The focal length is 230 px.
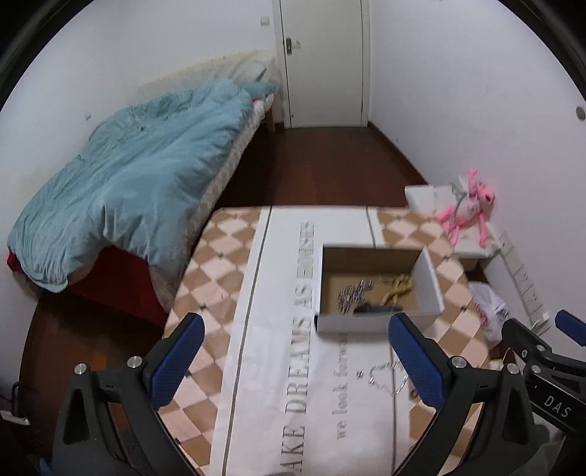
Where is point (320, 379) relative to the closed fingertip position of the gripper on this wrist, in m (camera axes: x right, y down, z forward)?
(0.036, 0.149, 0.147)

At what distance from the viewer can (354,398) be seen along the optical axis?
0.833 feet

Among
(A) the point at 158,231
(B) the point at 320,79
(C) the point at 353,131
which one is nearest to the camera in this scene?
(A) the point at 158,231

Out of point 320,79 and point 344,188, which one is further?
point 320,79

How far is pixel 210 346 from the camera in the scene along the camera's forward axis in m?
0.316

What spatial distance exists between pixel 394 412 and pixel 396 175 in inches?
62.34

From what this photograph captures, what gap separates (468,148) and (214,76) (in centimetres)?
220.5

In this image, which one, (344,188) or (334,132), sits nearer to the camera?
(344,188)

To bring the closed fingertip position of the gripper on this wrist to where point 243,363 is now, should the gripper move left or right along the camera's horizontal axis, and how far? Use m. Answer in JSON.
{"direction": "left", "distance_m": 0.077}

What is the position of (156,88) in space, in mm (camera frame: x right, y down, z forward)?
(-1500, -1746, 1611)

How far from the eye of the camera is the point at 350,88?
6.129ft

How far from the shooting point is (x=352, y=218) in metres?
0.495

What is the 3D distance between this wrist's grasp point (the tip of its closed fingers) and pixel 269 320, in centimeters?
23.3

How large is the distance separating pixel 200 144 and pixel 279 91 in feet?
6.080

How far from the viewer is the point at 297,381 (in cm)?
27.8

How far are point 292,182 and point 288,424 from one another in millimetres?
1388

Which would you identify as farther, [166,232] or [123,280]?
[123,280]

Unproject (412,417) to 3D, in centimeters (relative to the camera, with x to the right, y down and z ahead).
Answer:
(16.6, 23.7, 21.8)

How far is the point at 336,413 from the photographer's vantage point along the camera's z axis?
9.51 inches

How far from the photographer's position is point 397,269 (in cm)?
37.6

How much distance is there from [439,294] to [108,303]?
945 millimetres

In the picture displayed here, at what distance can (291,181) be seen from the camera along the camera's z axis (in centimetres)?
145.5

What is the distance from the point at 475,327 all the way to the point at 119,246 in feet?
2.398

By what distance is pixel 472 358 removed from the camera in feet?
0.835

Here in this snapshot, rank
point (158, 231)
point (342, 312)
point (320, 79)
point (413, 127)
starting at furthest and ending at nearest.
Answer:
point (320, 79) → point (413, 127) → point (158, 231) → point (342, 312)

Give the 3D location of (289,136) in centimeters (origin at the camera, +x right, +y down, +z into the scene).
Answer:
(-5.2, -113.3, 206.0)

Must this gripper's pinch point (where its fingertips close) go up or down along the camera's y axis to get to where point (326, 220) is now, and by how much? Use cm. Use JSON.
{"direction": "up", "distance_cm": 9.9}
